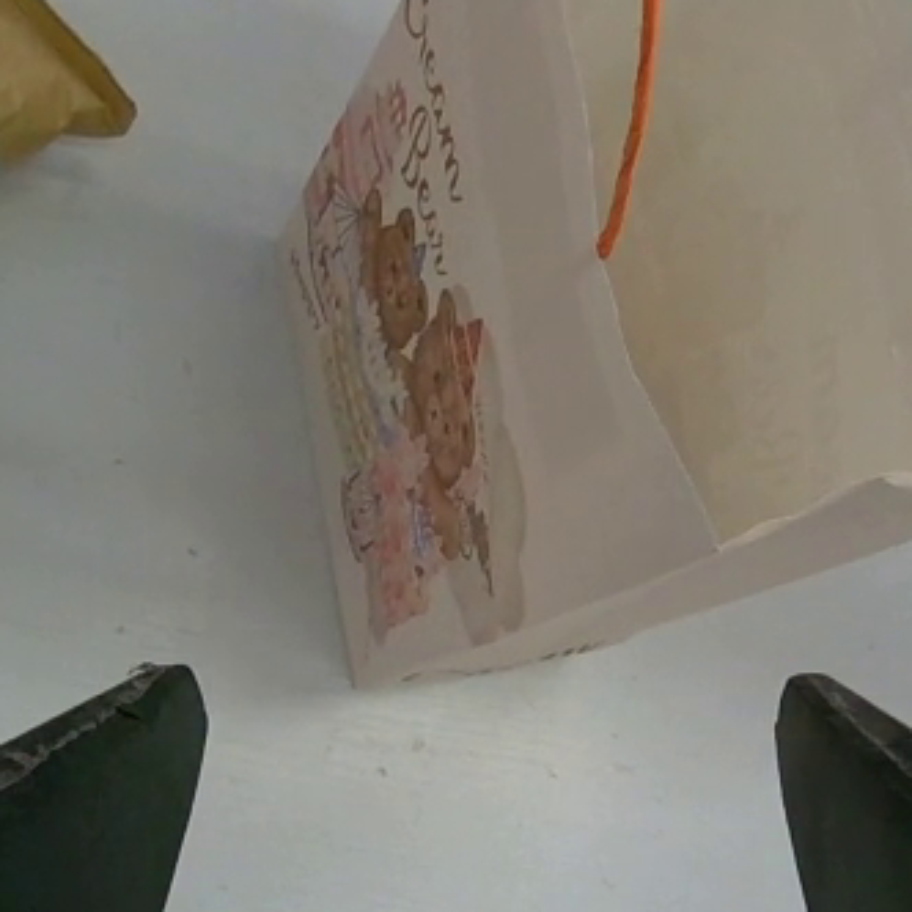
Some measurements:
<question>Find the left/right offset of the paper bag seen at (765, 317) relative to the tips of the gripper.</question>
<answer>Right by 8.9 centimeters</answer>
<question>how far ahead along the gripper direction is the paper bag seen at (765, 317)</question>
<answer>Roughly 22.9 centimeters</answer>
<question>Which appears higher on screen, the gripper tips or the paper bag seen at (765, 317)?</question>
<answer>The paper bag seen at (765, 317)</answer>
